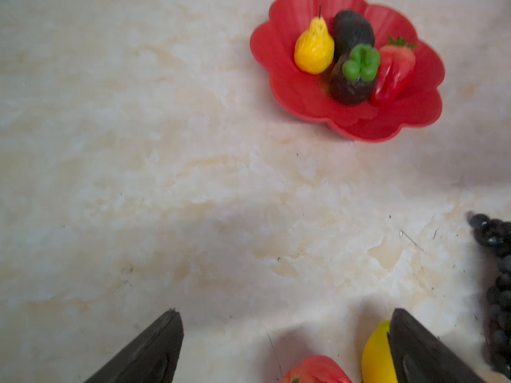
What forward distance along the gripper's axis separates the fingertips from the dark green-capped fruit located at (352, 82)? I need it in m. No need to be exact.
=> 0.25
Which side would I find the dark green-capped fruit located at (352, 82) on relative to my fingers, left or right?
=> right
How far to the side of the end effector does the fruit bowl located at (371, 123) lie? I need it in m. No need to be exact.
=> 0.12 to the right
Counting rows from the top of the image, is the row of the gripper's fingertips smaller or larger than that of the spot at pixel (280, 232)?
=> larger
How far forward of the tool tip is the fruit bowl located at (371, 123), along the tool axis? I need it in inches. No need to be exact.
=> 10
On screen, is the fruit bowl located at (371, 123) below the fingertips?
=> no
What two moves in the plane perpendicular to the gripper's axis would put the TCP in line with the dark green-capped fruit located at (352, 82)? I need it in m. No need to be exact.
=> 0.09 to the right, 0.08 up
